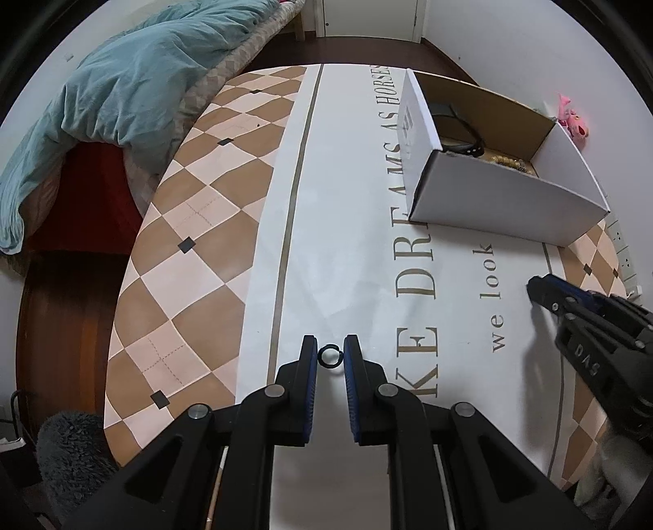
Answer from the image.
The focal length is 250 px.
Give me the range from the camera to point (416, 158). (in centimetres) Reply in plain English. Somewhere near 14.3 cm.
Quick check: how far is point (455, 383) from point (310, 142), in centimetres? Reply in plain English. Straight line: 22.9 cm.
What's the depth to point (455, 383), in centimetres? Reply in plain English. Point (455, 383) sits about 13.4 cm away.
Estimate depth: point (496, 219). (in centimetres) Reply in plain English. Around 15.3 cm.
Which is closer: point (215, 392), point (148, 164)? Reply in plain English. Should be point (215, 392).
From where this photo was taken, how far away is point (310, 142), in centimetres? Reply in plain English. Its depth is about 21.0 cm.
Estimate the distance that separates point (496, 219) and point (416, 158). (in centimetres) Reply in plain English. Around 7.7 cm.
